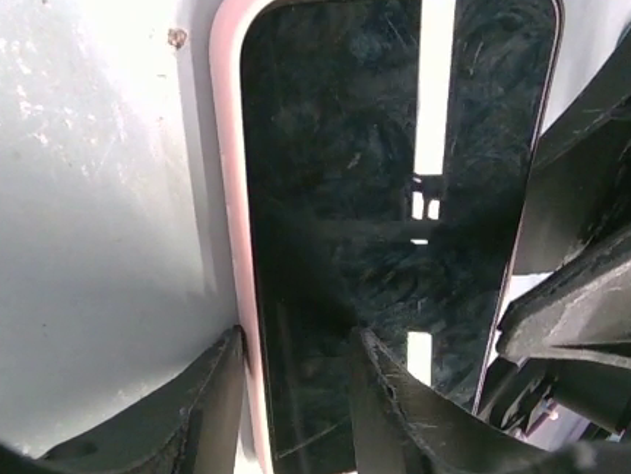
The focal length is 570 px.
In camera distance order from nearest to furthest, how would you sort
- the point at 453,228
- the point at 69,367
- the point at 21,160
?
the point at 21,160
the point at 69,367
the point at 453,228

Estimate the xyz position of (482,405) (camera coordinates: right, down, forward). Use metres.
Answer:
(0.112, 0.113, 0.378)

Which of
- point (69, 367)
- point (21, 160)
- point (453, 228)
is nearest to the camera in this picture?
point (21, 160)

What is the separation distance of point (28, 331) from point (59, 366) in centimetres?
1.1

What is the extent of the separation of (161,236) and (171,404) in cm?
3.9

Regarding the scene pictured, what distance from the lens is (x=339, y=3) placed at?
10.9 cm

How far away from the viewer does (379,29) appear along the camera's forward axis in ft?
0.375

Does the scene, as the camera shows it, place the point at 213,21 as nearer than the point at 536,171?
Yes

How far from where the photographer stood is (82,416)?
118 mm

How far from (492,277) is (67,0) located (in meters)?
0.126

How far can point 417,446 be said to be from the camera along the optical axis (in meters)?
0.073

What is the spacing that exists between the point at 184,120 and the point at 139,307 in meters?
0.040

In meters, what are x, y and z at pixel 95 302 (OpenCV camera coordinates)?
(-0.044, 0.013, 0.111)

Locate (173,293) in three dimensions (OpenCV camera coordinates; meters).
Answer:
(-0.032, 0.013, 0.126)

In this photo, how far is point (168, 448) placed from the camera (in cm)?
7.3

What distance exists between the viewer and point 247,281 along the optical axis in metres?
0.133

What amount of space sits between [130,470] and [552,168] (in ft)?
0.486

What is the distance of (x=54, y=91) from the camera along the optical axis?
3.59 inches

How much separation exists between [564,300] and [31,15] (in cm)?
12.4

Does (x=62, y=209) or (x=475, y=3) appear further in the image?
(x=475, y=3)

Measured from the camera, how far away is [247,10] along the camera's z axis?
10.3cm

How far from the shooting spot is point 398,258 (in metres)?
0.147

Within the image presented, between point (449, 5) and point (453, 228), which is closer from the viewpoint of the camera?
point (449, 5)
